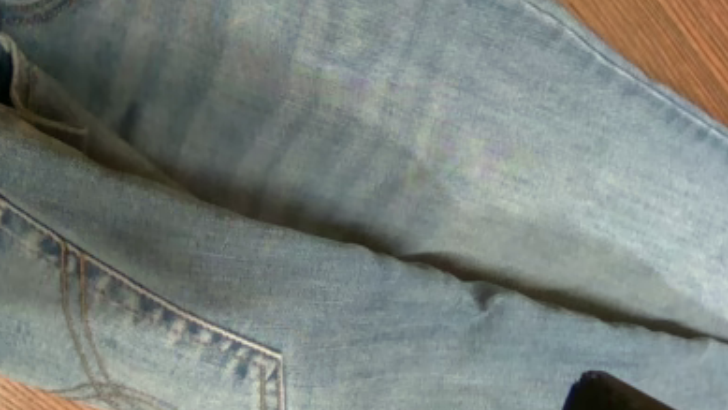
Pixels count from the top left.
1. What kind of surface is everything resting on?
A brown wood-grain surface
2. If you stretched a string from pixel (244,38) straight to the back pocket at pixel (130,336), how long would it be?
Approx. 13.8 cm.
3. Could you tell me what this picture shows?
A pair of faded blue jeans with a stitched pocket lies on a wood-grain surface, with a dark gripper tip at the bottom edge.
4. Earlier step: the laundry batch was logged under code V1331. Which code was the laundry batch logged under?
V1331
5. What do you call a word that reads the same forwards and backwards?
A palindrome
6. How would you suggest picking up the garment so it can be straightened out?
Pinch an edge and lift gently
7. So how far away from us is the back pocket at pixel (130,336) in this picture?
Approx. 23.7 cm.
